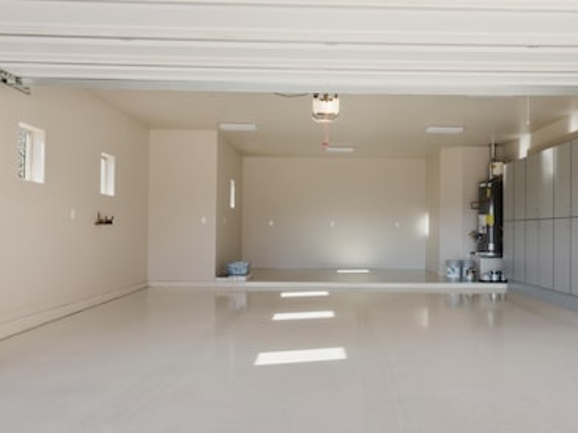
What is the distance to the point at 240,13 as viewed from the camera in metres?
3.50

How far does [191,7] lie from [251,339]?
10.2ft

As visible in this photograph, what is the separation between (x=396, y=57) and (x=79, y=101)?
4425 millimetres

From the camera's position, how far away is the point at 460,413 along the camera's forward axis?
123 inches

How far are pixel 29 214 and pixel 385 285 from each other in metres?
5.94

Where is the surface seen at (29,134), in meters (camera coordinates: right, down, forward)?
(-2.73, -0.86, 6.24)

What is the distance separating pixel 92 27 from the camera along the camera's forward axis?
3818mm

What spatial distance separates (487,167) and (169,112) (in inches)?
260

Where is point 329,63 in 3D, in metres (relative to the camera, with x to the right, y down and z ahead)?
(0.33, -1.20, 4.51)

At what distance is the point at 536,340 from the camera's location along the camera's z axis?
17.1 ft

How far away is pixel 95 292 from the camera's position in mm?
7833

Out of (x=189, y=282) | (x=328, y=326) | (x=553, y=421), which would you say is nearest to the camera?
(x=553, y=421)

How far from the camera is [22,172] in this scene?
239 inches

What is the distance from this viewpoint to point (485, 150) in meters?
11.8

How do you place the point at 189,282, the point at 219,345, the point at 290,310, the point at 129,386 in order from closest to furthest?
the point at 129,386 → the point at 219,345 → the point at 290,310 → the point at 189,282

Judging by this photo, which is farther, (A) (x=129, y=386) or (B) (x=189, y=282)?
(B) (x=189, y=282)

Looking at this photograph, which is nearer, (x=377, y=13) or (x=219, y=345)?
(x=377, y=13)

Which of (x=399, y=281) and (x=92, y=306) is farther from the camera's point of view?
(x=399, y=281)

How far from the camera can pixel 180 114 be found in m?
8.90

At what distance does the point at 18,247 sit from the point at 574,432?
504 centimetres

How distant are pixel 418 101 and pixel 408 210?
22.9 ft

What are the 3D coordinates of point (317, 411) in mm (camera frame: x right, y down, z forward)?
(163, 1098, 3202)

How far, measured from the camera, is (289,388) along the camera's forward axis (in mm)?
3693
